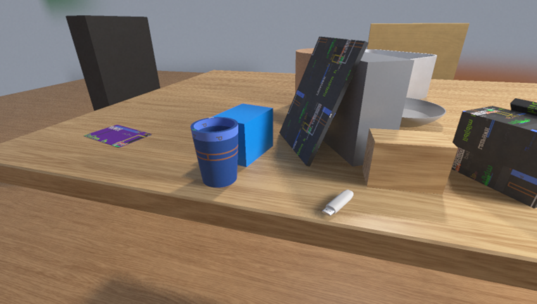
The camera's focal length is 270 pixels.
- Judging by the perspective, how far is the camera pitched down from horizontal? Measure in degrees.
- ~26 degrees
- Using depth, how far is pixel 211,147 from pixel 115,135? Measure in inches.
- ~9 inches
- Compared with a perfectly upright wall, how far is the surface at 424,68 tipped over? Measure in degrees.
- ~0 degrees
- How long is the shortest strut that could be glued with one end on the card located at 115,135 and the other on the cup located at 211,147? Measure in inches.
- ~6 inches
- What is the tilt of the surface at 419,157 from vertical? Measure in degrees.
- ~0 degrees
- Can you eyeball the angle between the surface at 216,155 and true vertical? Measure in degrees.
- ~4 degrees
